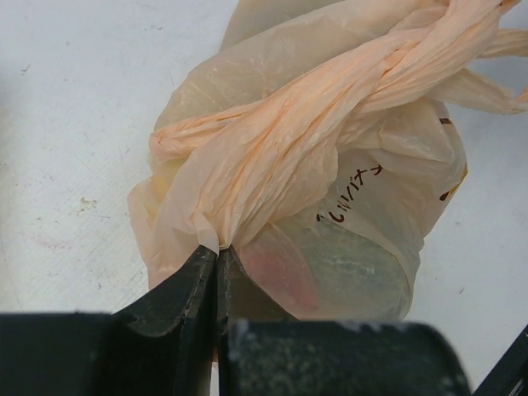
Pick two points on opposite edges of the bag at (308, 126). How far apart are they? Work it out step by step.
True size: about 15.3 cm
Edge pixels: (207, 59), (440, 214)
Size in pixels = sqrt((440 - 207)^2 + (214 - 59)^2) = 280 px
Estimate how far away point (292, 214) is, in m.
0.16
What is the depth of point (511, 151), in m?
0.33
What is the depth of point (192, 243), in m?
0.14
